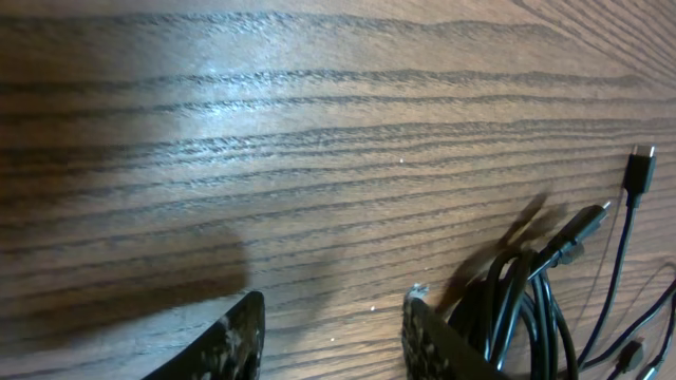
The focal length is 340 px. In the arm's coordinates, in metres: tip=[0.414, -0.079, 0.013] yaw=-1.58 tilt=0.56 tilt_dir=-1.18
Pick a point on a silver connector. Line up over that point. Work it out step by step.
Silver connector: pixel (644, 151)
Going straight down, the gripper lands at: (302, 278)
Offset right in the image ≈ 0.245 m
Offset up in the image ≈ 0.028 m
Image right, in the arm's axes = (cos(yaw), sin(yaw)) = (cos(-1.58), sin(-1.58)) = (-0.009, -1.000)
Image up, in the arm's axes = (-sin(yaw), cos(yaw)) = (1.000, -0.009)
Move = offset right × image right + offset up × image up = 0.245 × (-0.009, -1.000) + 0.028 × (1.000, -0.009) = (0.026, -0.245) m
New position = tip + move = (0.414, -0.079) + (0.026, -0.245) = (0.440, -0.324) m
Distance to move = √(0.026² + (-0.245)²) = 0.246 m
Lined up already (within 0.02 m)? 0.246 ≥ 0.02, so no
